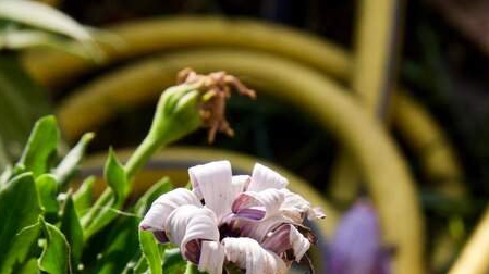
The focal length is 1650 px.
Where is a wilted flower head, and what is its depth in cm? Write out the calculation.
Pixel: (235, 226)
Edges: (155, 202), (307, 248)
Size in the image = √((307 - 155)² + (248 - 202)²) = 159 px
Physical size ≈ 3.3 cm
Distance from the camera = focal length × physical size / size in the image = 1650 × 3.3 / 159 = 34.2 cm
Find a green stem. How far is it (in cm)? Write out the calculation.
Pixel: (158, 137)
Edges: (84, 237), (198, 86)
Size in the image = √((198 - 84)² + (237 - 86)²) = 189 px
Physical size ≈ 4.8 cm
Distance from the camera = focal length × physical size / size in the image = 1650 × 4.8 / 189 = 41.9 cm
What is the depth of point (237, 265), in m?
0.339
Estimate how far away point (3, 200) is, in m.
0.394
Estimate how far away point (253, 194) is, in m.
0.345
